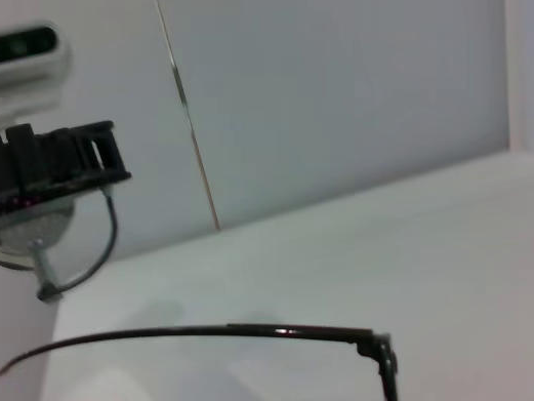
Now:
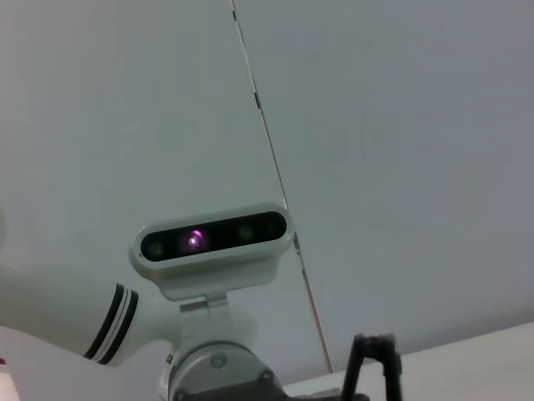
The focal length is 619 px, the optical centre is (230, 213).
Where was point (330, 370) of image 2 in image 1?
[217, 228]
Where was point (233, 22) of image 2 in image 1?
out of view
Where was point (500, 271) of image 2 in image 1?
[382, 130]
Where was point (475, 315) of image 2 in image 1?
[356, 173]
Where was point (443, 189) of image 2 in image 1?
[332, 45]
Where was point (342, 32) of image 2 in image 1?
out of view
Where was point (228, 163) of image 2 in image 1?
[106, 11]
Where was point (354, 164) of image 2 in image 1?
[243, 16]
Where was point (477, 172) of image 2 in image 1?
[366, 28]
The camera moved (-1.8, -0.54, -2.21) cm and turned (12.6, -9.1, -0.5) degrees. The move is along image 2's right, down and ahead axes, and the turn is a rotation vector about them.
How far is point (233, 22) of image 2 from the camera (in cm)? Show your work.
In image 1: out of view, so can't triangulate
Depth: about 71.7 cm
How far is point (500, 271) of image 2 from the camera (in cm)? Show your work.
In image 1: (382, 130)
Lens distortion: small
Corrected for the turn = (382, 130) rotated by (-12.6, 9.1, 0.5) degrees = (491, 268)
Shift in x = 491 - 500 = -9 px, too small to triangulate
Depth: about 80.0 cm
